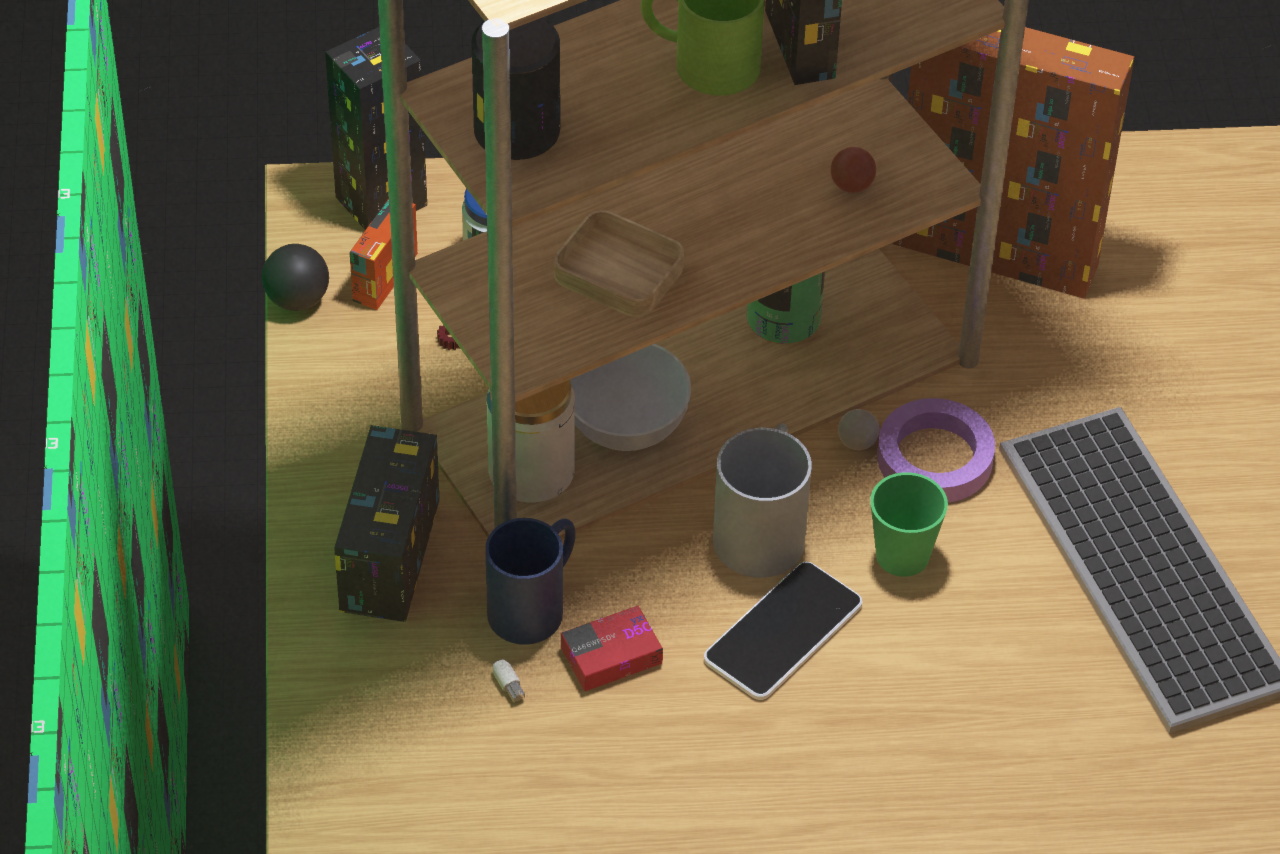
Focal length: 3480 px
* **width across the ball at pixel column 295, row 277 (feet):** 0.2
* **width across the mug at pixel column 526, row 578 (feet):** 0.2
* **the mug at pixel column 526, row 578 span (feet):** 0.4
